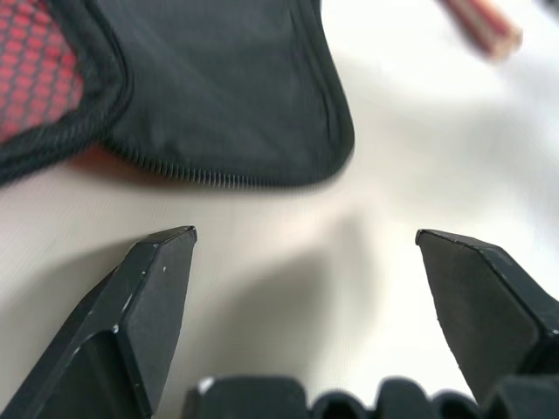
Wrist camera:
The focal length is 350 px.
Prompt: Figure out whether point [152, 282] or point [337, 317] is nearer the camera.
[A] point [152, 282] [B] point [337, 317]
Response: [A]

Prompt: Which one is closer up, point [289, 44] or point [148, 155]?
[A] point [148, 155] [B] point [289, 44]
Response: [A]

Prompt: What depth would a depth sensor at the camera report for point [297, 273]?
[A] 5.8 cm [B] 11.5 cm [C] 16.3 cm [D] 8.1 cm
Response: [B]

Prompt: Please tell me the depth of point [40, 150] as seen from the camera.
[A] 27.4 cm [B] 5.0 cm [C] 15.5 cm [D] 8.8 cm
Response: [D]

Prompt: Between point [313, 221] and point [297, 273], how far is it?
[A] 3.9 cm [B] 12.1 cm [C] 6.9 cm [D] 2.2 cm
Response: [D]

